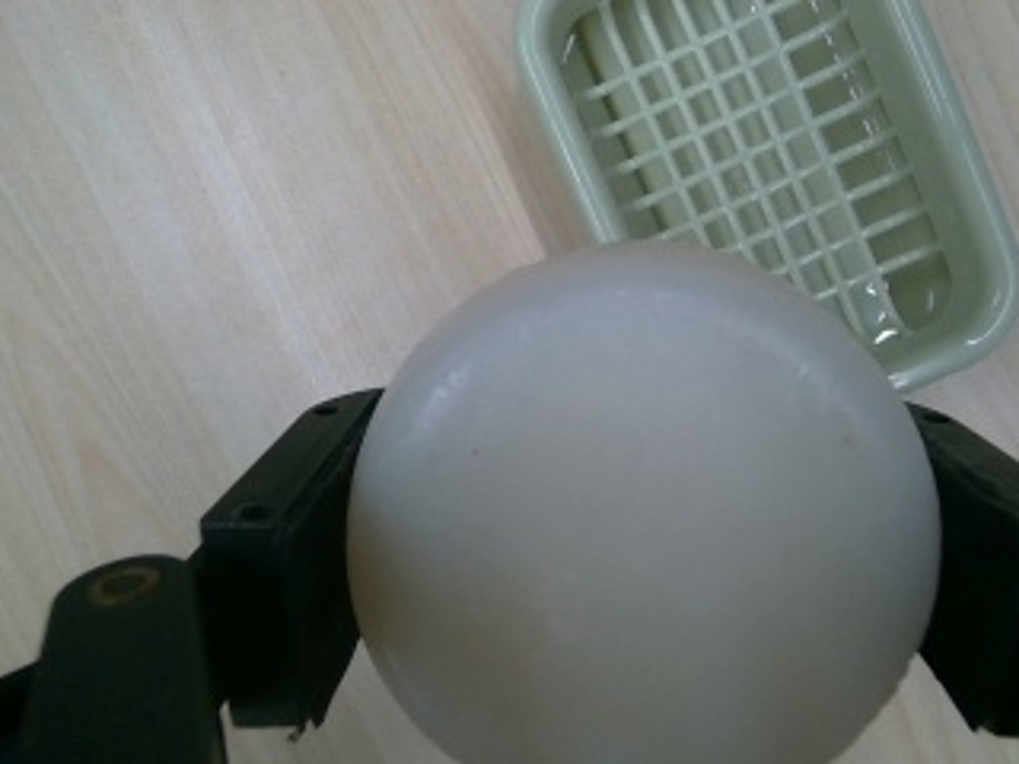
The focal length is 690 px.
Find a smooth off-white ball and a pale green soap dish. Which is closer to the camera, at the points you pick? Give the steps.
Smooth off-white ball: at (641, 507), depth ≈ 6.8 cm
Pale green soap dish: at (781, 163), depth ≈ 17.2 cm
Comparison: 6.8 < 17.2
Answer: smooth off-white ball
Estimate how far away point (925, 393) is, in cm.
18.8
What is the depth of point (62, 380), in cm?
19.8
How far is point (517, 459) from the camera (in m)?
0.070
